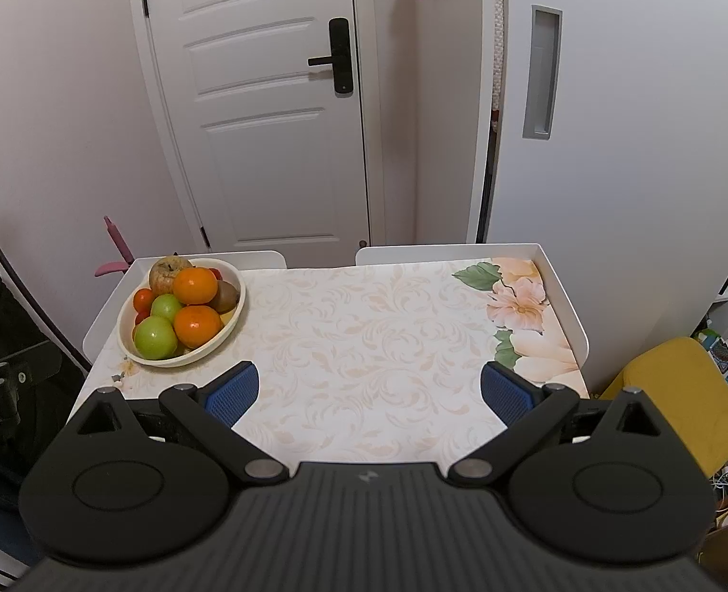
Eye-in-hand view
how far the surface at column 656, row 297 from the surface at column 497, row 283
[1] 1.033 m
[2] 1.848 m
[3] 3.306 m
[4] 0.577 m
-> [4] 0.577 m
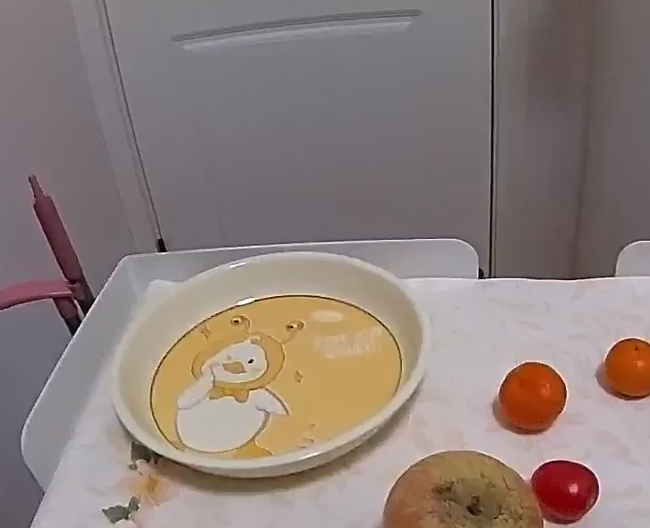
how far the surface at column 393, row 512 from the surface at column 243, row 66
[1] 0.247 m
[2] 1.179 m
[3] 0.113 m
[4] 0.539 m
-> [2] 1.179 m
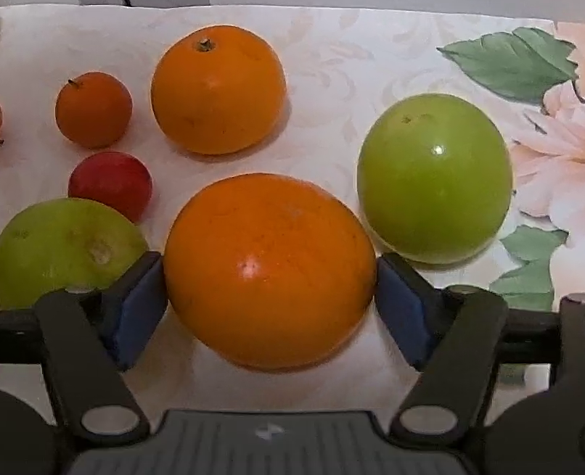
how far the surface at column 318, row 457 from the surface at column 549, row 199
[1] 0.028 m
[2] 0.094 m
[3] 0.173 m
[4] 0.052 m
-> [3] 0.173 m
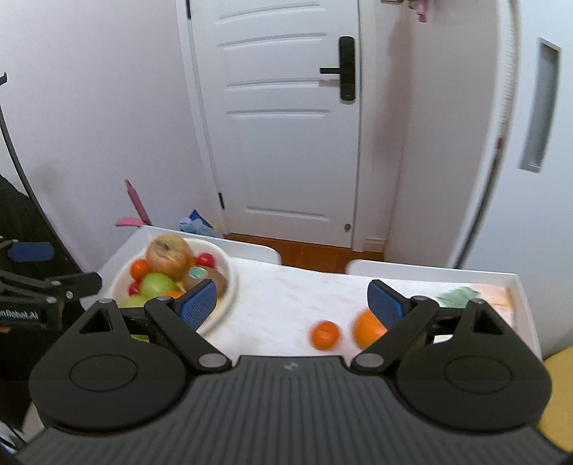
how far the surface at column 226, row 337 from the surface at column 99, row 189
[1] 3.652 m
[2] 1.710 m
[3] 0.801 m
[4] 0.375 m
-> [3] 0.801 m
